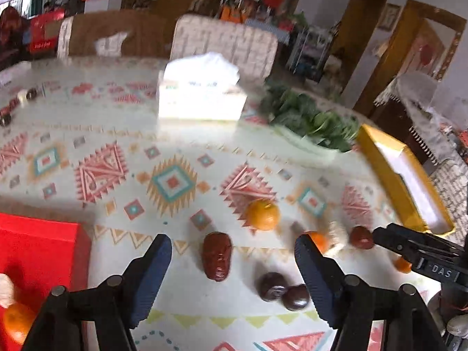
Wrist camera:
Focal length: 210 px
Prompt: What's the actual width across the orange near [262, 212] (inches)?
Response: 1.4 in

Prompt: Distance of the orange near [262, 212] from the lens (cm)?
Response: 21.2 cm

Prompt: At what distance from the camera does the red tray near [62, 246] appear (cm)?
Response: 14.7 cm

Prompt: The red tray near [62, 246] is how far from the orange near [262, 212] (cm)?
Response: 20.5 cm

